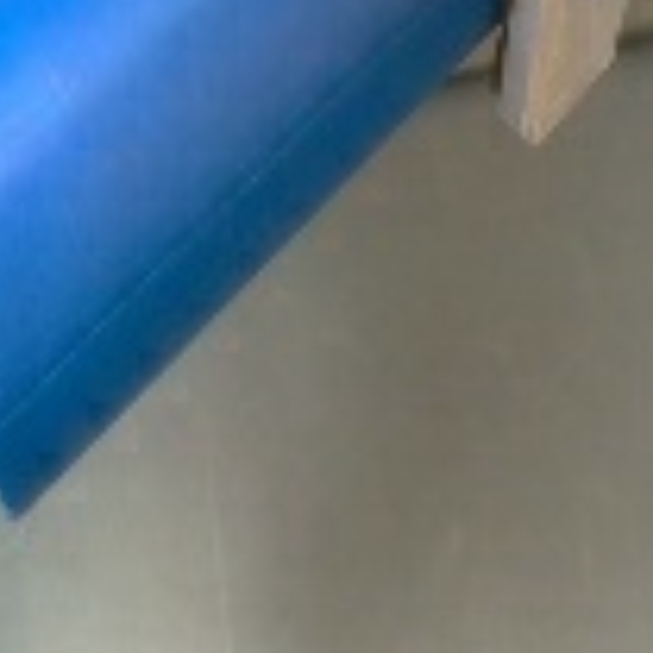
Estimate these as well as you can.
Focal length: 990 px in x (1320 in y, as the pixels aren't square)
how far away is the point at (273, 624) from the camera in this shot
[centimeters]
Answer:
32.3 centimeters.
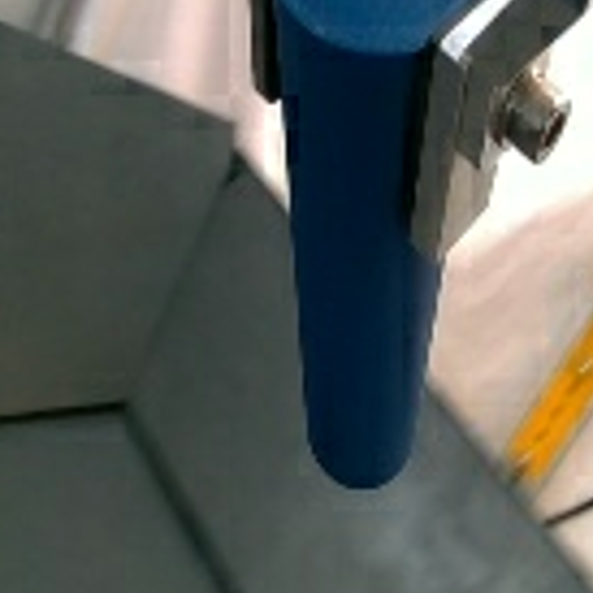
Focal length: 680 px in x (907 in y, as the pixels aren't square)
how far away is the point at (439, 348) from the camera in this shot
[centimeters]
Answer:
64.5 centimeters.
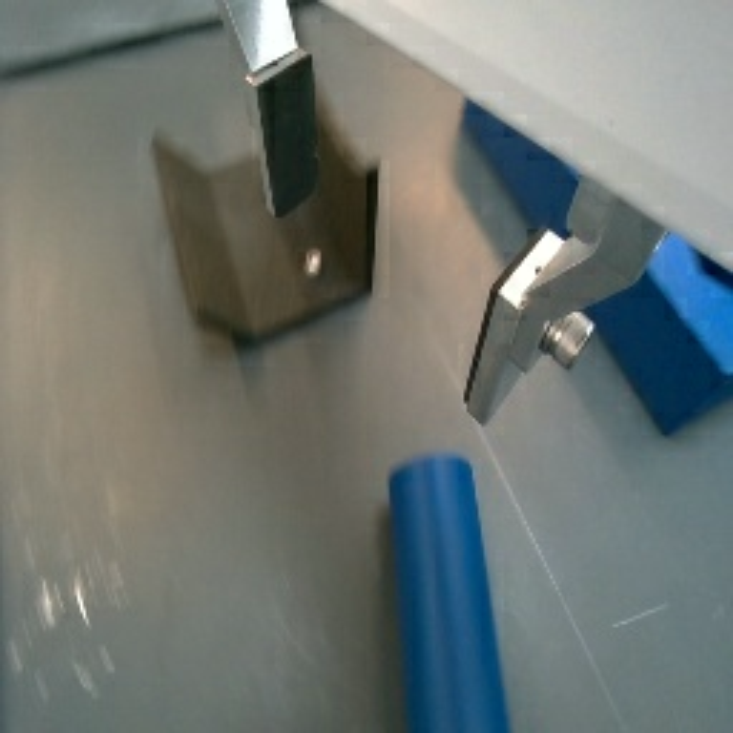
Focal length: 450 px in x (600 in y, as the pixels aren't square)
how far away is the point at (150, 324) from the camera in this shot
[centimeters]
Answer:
27.1 centimeters.
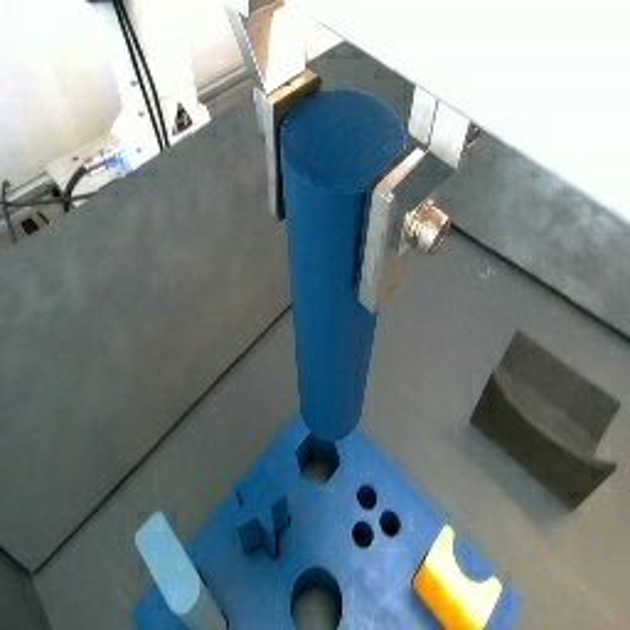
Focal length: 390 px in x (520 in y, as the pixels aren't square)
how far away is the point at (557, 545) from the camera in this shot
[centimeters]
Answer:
38.4 centimeters.
